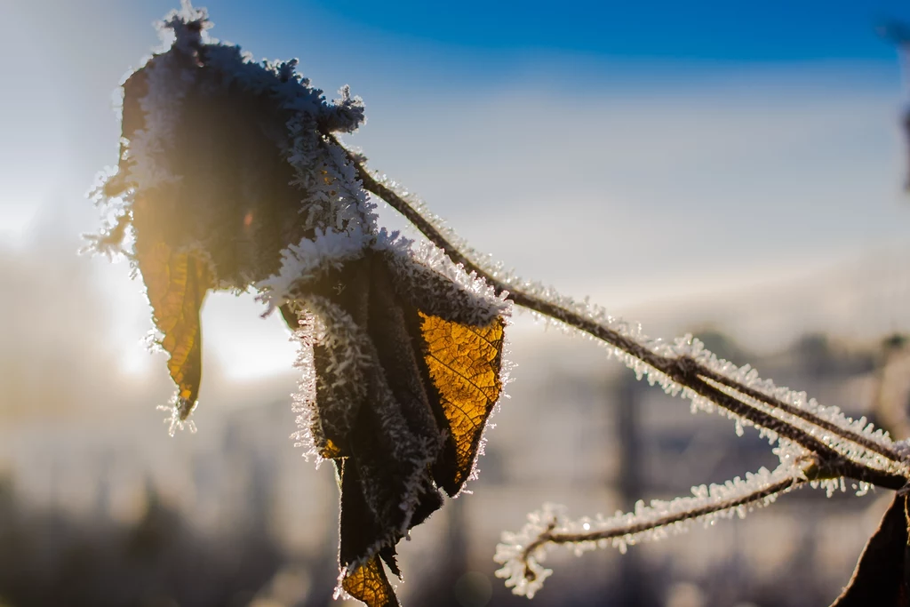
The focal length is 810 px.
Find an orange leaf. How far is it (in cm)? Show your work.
Pixel: (463, 383)
Edge pixels: (458, 491), (463, 325)
Apparent span = √((463 − 458)² + (491 − 325)²) = 166 px
Actual span ≈ 2.2 cm
Depth = focal length × actual span ÷ apparent span = 810 × 2.2 ÷ 166 = 10.7 cm
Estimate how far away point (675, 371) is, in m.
0.111
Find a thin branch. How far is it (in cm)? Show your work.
Pixel: (660, 521)
Edge pixels: (524, 551), (805, 483)
Apparent span = √((805 − 524)² + (551 − 483)²) = 289 px
Actual span ≈ 4.5 cm
Depth = focal length × actual span ÷ apparent span = 810 × 4.5 ÷ 289 = 12.6 cm
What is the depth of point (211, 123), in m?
0.102
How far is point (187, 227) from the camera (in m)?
0.102
